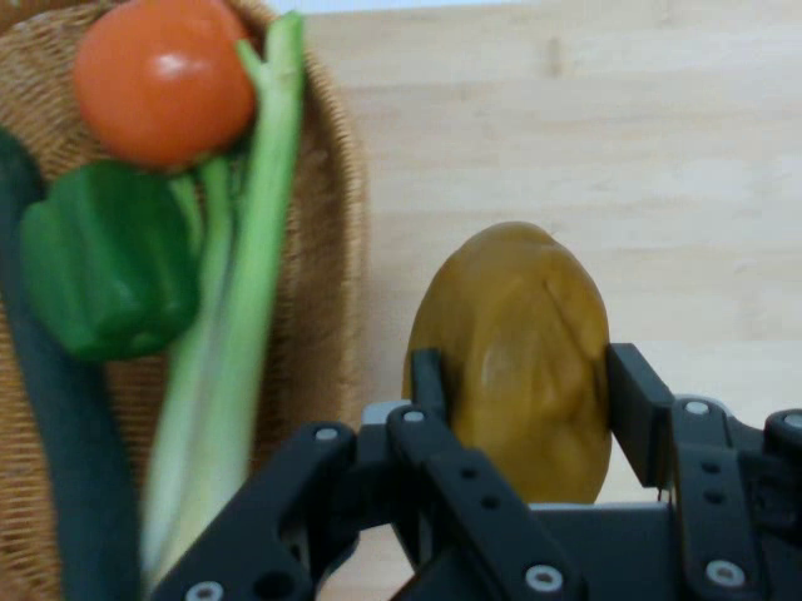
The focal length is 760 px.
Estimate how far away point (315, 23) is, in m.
0.425
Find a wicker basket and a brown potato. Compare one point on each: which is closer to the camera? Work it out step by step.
Wicker basket: at (320, 251), depth ≈ 38.7 cm
Brown potato: at (520, 357), depth ≈ 17.8 cm
Depths: 17.8 < 38.7
Answer: brown potato
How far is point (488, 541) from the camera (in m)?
0.099
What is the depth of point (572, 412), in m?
0.179
